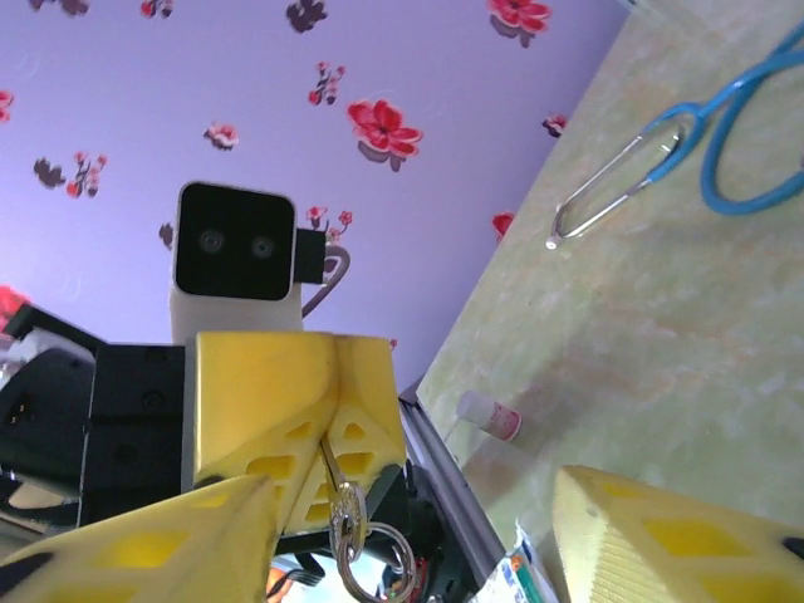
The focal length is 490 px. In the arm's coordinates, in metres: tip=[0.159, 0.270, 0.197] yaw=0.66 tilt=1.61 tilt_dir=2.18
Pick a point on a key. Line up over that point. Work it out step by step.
Key: pixel (329, 464)
Spot straight below the gripper: below the picture
Gap right in the picture ~ -0.017 m
Gap up in the picture ~ 0.018 m
Picture right, in the arm's axes = (cos(yaw), sin(yaw)) = (cos(0.66), sin(0.66)) = (0.790, 0.613)
Picture up, in the arm's axes = (-sin(yaw), cos(yaw)) = (-0.613, 0.790)
Move = gap right * picture right + gap up * picture up = -0.017 * (0.790, 0.613) + 0.018 * (-0.613, 0.790) = (-0.024, 0.004) m
New position = tip + move = (0.159, 0.270) + (-0.024, 0.004) = (0.135, 0.274) m
Length of the move = sqrt((-0.024)**2 + 0.004**2) = 0.024 m
Lined up to begin with (within 0.02 m)? 0.024 >= 0.02, so no
